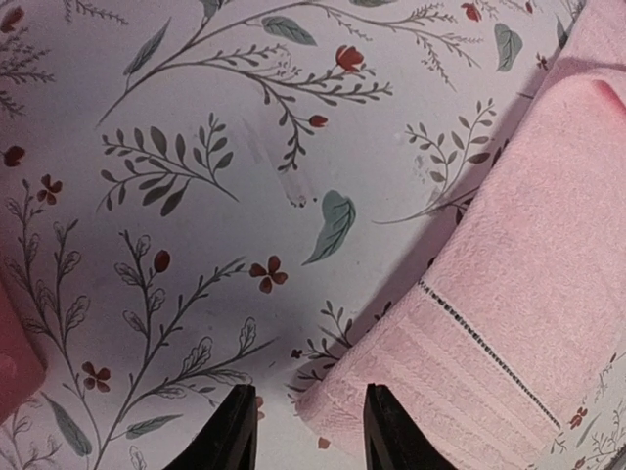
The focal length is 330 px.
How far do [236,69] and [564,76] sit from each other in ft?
0.571

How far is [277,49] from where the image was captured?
11.4cm

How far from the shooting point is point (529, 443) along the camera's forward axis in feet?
0.435

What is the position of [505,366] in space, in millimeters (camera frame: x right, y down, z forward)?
(90, 63, 127)

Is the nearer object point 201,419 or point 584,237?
point 201,419

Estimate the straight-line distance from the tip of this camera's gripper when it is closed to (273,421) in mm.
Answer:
36

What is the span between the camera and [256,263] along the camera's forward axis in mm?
115

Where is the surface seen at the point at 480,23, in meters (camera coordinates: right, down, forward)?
(0.085, -0.103, 0.129)

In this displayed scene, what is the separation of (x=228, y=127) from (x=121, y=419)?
0.406 ft

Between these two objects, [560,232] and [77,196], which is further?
[560,232]

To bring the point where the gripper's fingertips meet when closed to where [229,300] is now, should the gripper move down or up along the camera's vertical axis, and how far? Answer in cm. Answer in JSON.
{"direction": "up", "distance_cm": 2.7}

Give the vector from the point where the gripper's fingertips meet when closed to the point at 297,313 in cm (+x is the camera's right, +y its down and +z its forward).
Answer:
(-0.5, -2.2, 2.4)

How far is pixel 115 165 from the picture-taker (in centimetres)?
10.6

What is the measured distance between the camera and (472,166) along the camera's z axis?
5.04 inches

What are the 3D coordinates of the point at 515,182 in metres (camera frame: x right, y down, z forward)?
(0.091, -0.021, 0.127)

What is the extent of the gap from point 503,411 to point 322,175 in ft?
0.468

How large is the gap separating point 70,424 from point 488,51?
0.258m

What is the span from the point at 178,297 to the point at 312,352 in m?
0.053

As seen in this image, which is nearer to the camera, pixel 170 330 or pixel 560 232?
pixel 170 330

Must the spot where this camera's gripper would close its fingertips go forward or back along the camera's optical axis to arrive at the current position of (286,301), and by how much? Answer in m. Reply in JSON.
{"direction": "forward", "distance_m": 0.023}

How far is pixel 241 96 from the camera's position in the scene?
0.370ft

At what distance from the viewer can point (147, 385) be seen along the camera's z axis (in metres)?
0.109

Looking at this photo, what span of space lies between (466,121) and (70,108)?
0.534ft

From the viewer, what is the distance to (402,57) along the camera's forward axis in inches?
4.81

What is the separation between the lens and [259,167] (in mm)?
114
